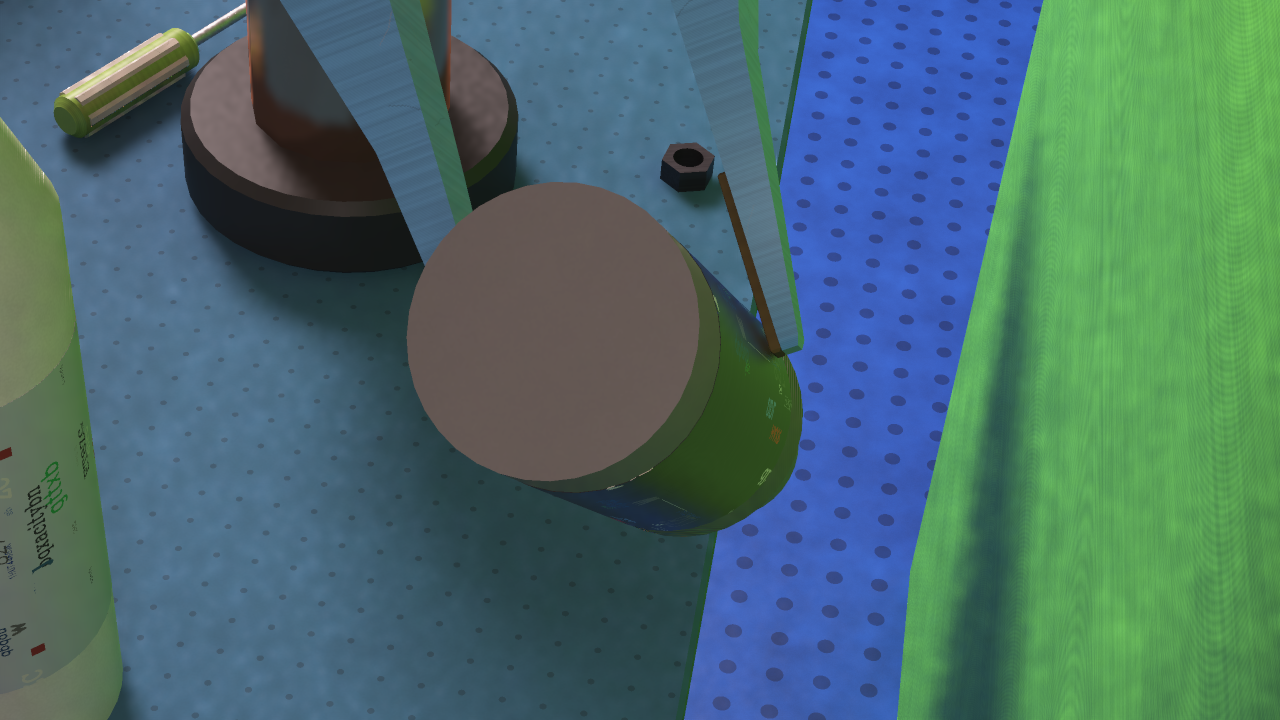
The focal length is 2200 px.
Tell me by how much pixel 411,248 is farther from the camera than the bottle seen at 601,363. No need to be exact. -> 0.52 m
Quick one: depth of the nut seen at 687,167? No need to be exact. -> 0.89 m
what is distance of the screwdriver seen at 134,78 to the camera
No need to be exact. -> 0.90 m
Now determine: pixel 639,350 or pixel 728,267, which is farther from the camera? -> Pixel 728,267
Checking: how far is pixel 834,100 from my camera right now? No need to be exact. -> 2.08 m
Tell me the distance between the camera and pixel 27,265. No need to be exact. -> 0.55 m
Which is more close to camera, pixel 82,645 or pixel 968,389? -> Pixel 82,645
